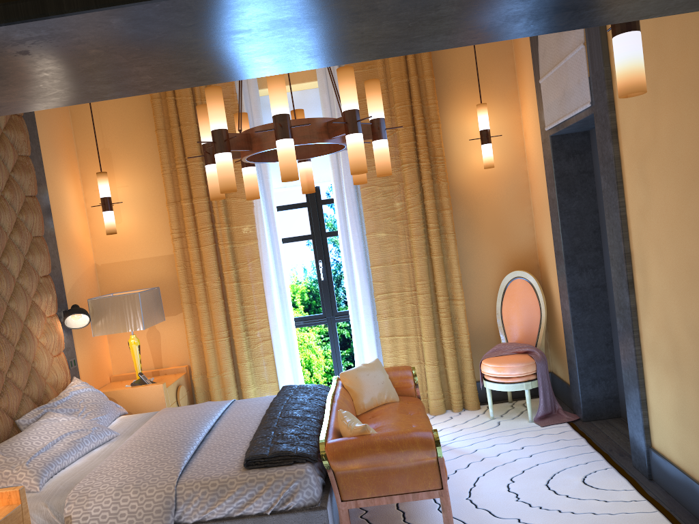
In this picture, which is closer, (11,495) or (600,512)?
(11,495)

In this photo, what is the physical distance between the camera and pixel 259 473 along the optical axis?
3.04m

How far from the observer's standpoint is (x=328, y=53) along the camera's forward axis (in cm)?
152

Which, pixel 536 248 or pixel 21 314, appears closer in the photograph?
pixel 21 314

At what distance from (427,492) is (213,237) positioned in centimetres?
297

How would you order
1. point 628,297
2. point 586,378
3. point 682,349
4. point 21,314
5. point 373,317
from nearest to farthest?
1. point 682,349
2. point 628,297
3. point 21,314
4. point 586,378
5. point 373,317

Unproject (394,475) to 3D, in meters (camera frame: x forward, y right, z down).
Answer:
(3.11, 0.23, 1.03)

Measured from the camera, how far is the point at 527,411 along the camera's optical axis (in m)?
4.97

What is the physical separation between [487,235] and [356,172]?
8.36 feet

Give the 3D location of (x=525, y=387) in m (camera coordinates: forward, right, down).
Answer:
(4.66, 1.36, 0.87)

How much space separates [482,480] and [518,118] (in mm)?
3069

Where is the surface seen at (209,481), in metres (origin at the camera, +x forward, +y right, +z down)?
(3.04, -0.70, 1.04)

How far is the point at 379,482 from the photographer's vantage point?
3121 millimetres

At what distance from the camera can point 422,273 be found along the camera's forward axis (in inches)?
201

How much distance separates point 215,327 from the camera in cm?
520

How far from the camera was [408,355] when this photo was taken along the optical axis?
5.26 metres

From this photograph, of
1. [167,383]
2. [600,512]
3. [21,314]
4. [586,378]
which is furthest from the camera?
[167,383]

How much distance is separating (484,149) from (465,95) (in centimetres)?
56

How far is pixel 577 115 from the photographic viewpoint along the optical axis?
12.6 feet

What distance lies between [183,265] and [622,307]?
3.47 m

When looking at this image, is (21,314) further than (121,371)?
No

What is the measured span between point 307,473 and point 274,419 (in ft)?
2.23

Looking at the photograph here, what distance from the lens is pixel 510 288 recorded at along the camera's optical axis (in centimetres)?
518
